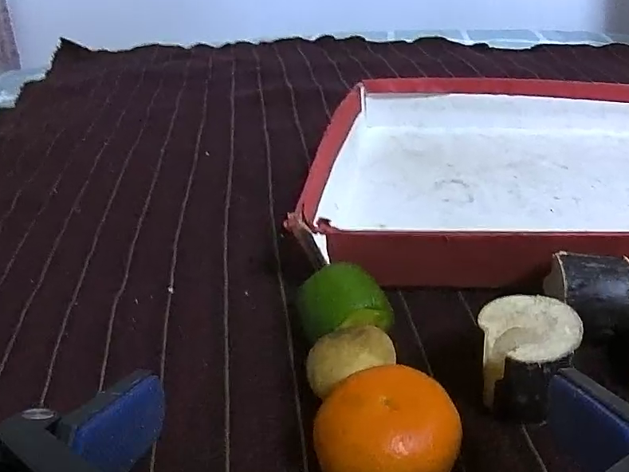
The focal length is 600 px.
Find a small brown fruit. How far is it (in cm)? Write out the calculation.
Location: (349, 358)
Endpoints: (306, 372), (387, 333)
Size in the image = √((387 − 306)² + (372 − 333)²) = 90 px
True size ≈ 3.1 cm
Distance = focal length × true size / size in the image = 600 × 3.1 / 90 = 20.7 cm
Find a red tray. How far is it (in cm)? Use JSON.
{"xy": [603, 242], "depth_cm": 22.8}
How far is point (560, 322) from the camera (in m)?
0.188
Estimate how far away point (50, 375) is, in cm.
21.5
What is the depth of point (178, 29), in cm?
100.0
